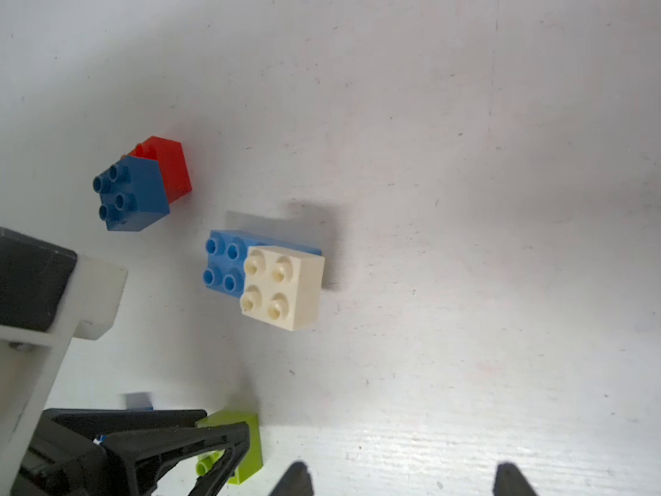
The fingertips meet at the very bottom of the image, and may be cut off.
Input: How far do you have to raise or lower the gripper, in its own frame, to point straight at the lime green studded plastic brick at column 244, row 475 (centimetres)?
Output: You'd move 12 cm down.
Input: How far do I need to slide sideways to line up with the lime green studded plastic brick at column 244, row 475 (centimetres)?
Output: About 9 cm left, I think.
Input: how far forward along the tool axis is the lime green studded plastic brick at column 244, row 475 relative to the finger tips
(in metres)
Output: Something like 0.09 m.
